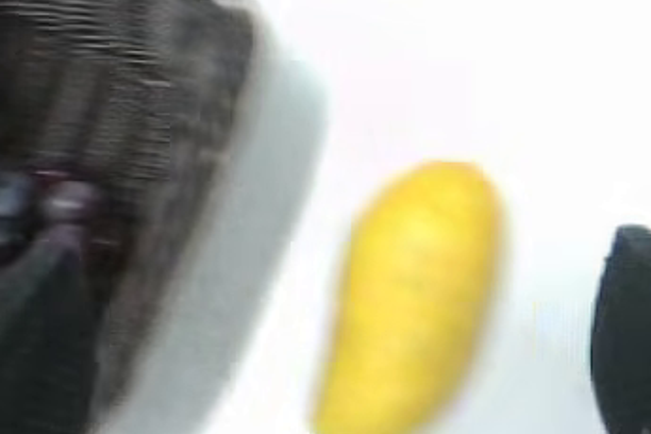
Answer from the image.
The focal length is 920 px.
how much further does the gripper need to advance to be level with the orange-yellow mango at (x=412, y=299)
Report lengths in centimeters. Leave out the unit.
18.5
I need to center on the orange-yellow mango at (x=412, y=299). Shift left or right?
right
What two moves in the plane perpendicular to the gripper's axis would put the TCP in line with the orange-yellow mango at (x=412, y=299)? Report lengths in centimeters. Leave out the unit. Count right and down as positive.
[2.8, 13.1]
